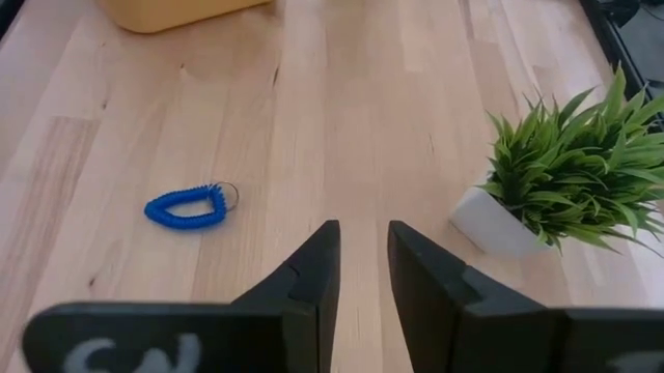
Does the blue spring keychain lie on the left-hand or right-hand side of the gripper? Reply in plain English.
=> That's left.
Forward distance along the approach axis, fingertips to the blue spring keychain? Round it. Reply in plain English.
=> Roughly 15 centimetres ahead of the tips.
